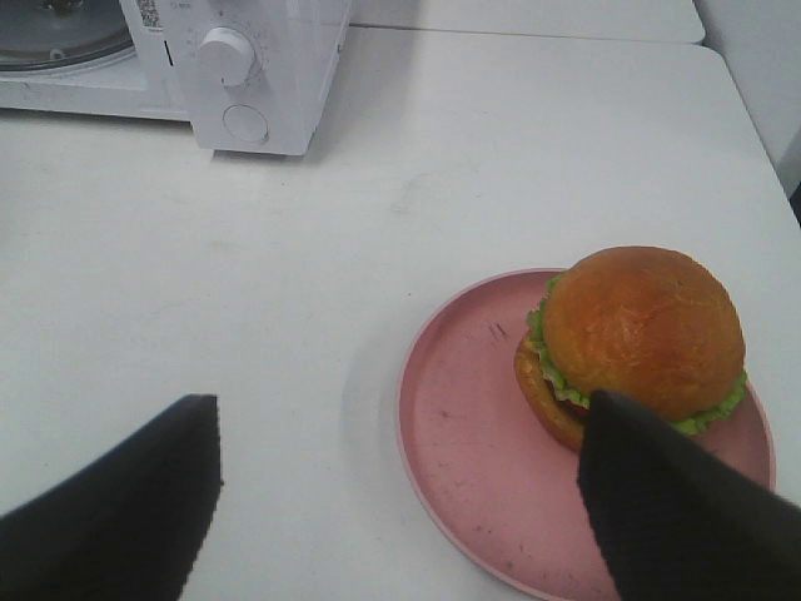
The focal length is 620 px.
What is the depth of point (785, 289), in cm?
46.2
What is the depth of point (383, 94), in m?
0.620
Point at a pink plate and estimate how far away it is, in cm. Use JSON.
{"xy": [469, 438], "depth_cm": 37.2}
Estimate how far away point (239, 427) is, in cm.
38.1
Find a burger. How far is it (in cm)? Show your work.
Location: (638, 339)
Opposite edges: (515, 361), (742, 328)
Span in the image = √((742 − 515)² + (361 − 328)²) = 229 px
True span ≈ 12.4 cm
Distance = focal length × true span ÷ span in the image = 620 × 12.4 ÷ 229 = 33.6 cm
